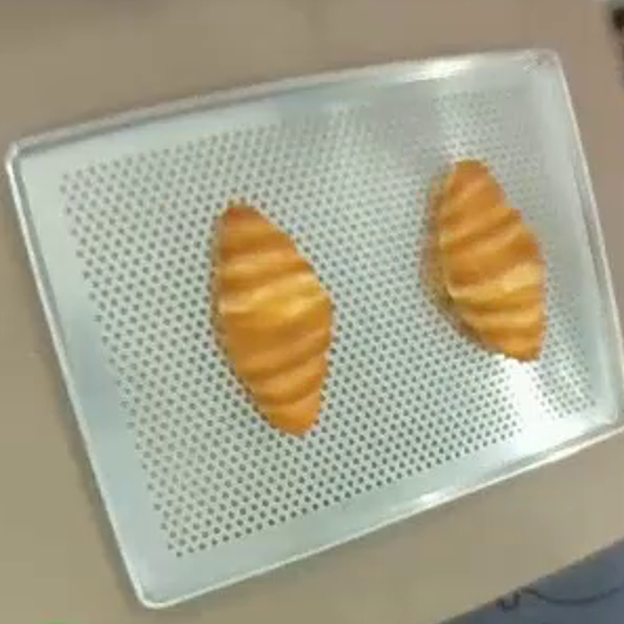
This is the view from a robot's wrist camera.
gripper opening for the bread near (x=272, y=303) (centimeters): 7
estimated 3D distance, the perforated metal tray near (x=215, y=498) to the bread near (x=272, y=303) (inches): 5
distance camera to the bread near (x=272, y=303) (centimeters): 44
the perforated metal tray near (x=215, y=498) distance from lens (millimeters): 495
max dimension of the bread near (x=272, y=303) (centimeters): 12
